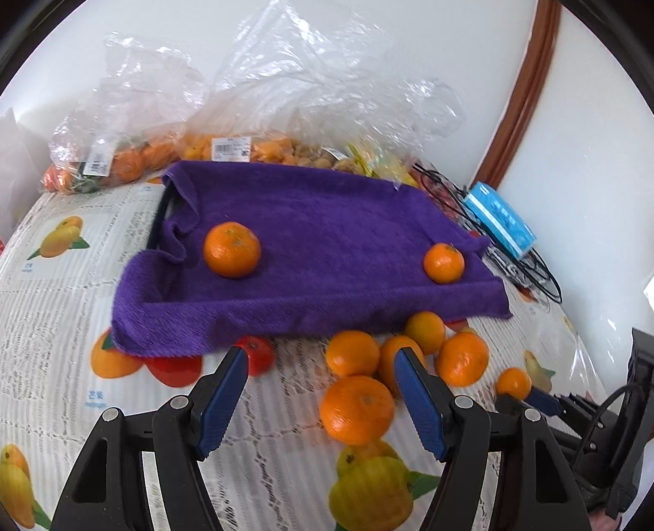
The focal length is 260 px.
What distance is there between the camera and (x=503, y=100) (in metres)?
0.468

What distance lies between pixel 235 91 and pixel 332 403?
0.292 m

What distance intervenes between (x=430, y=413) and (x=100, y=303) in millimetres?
212

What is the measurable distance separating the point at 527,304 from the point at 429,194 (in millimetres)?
240

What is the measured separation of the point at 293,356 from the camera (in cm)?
15.9

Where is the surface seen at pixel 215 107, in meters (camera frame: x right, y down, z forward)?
(-0.123, -0.181, 0.231)

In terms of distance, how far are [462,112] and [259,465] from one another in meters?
0.370

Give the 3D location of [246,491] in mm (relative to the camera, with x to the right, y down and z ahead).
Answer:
(-40, 114, 87)

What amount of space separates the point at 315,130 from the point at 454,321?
0.310 meters

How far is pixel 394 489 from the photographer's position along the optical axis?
0.103 m

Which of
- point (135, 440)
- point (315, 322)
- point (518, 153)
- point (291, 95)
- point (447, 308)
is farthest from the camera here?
point (518, 153)

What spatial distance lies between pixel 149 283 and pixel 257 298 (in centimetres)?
7.8

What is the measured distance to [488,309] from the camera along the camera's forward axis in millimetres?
249

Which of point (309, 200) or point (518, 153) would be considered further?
point (518, 153)

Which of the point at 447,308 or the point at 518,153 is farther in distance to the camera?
the point at 518,153

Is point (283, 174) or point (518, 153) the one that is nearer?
point (283, 174)

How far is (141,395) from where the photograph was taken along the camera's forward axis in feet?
0.344

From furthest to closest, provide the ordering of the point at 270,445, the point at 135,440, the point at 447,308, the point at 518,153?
the point at 518,153, the point at 447,308, the point at 270,445, the point at 135,440

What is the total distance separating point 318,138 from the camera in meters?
0.356

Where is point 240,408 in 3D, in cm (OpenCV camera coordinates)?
(-4.9, 8.0, 12.2)

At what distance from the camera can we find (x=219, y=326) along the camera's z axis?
0.416 ft

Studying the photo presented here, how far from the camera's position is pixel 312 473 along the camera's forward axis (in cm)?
10.5

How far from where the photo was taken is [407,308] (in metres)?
0.184
